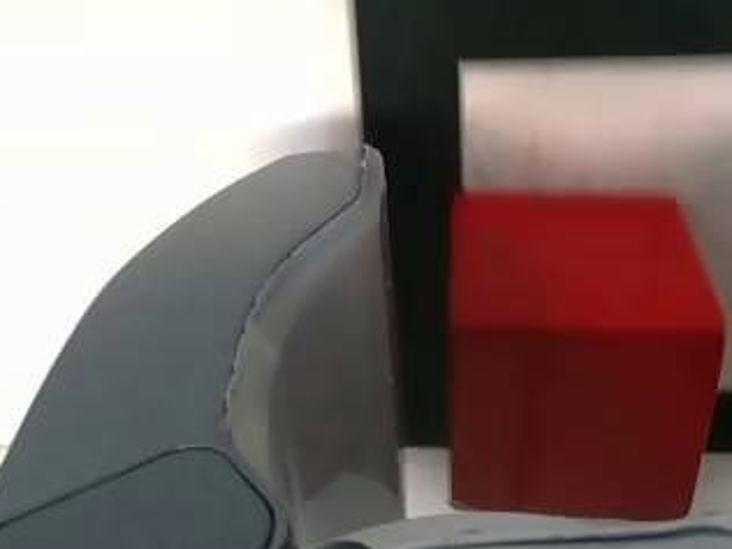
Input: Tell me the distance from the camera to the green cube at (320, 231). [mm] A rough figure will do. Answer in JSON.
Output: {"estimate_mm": null}
Input: Give a pixel on the red cube, and its distance along the optical axis in mm. Answer in JSON.
Output: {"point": [587, 360], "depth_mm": 134}
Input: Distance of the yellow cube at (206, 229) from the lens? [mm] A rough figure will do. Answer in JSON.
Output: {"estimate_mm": null}
Input: The point at (425, 200) is how far from the point at (707, 179)? [mm] A rough figure will do. Answer in JSON.
Output: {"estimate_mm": 50}
